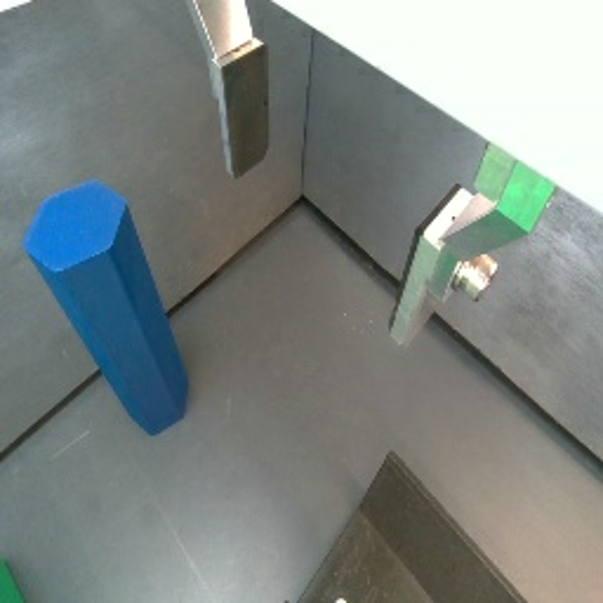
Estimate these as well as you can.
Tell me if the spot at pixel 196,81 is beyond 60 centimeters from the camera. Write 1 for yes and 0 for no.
0
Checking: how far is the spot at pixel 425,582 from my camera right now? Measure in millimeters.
Roughly 237 millimeters
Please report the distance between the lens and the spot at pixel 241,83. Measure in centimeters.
Roughly 12.9 centimeters
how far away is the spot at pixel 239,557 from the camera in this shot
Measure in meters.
Roughly 0.252 meters
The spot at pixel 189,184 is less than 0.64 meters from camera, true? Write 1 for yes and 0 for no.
1
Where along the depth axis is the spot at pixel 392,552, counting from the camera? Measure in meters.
Roughly 0.248 meters
